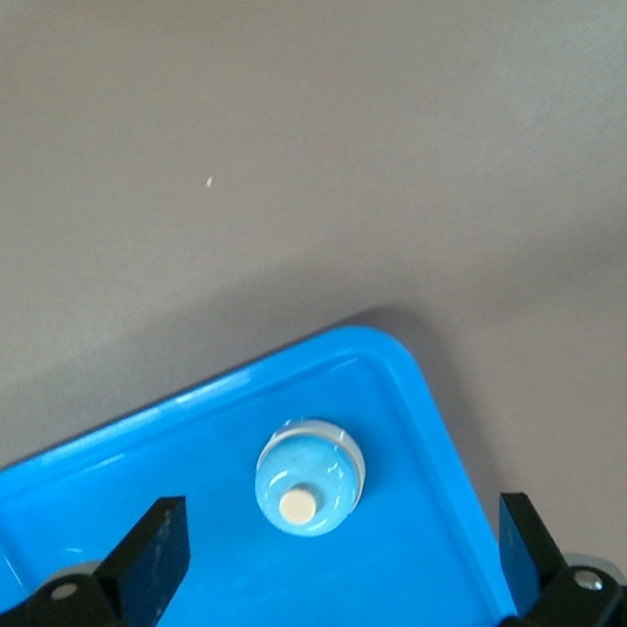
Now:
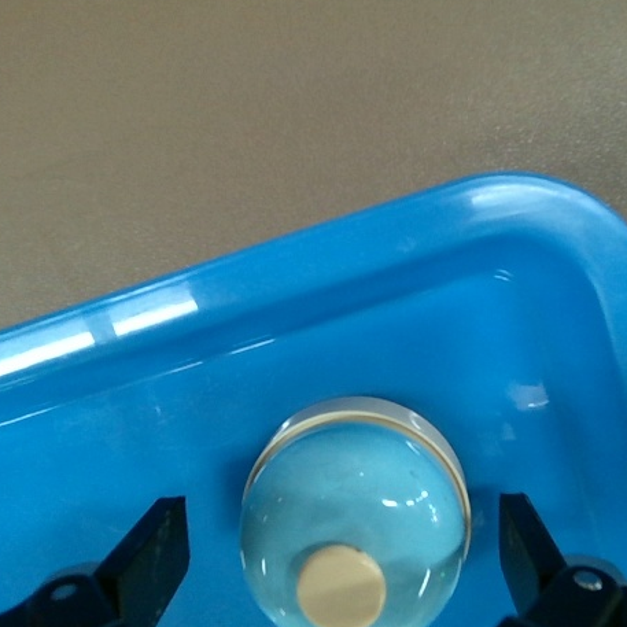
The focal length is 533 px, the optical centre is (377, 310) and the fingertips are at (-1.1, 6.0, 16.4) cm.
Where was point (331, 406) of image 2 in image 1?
[293, 426]
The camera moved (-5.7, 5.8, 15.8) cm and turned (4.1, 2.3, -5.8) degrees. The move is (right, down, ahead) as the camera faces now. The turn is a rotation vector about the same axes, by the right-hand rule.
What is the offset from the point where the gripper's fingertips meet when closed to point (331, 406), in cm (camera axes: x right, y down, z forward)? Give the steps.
Same point in image 1: (293, 426)
Lens distortion: small
Corrected for the turn = (293, 426) rotated by (-4.1, -2.3, 5.8) degrees = (256, 457)
Disparity in x = 256 - 331 = -75 px
Pixels from centre = 256 - 377 = -121 px
Depth = (focal length × move right - pixels from centre × move ahead) / disparity = (533 × (-5.7) - (-121) × 15.8) / (-75) = (-3038.1 - (-1911.8)) / (-75) = -1126.3 / (-75) = 15.0 cm
Right of the camera = (x - centre x) × depth / focal length = (331 - 377) × 15.0 / 533 = -1.3 cm
Down from the camera = (y - centre y) × depth / focal length = (406 - 310) × 15.0 / 533 = 2.7 cm
Offset = (right, down, depth) - fingertips = (-1.3, 2.7, 15.0) - (-1.1, 6.0, 16.4) = (-0.2, -3.3, -1.4) cm
Is that point where the fingertips would close? no
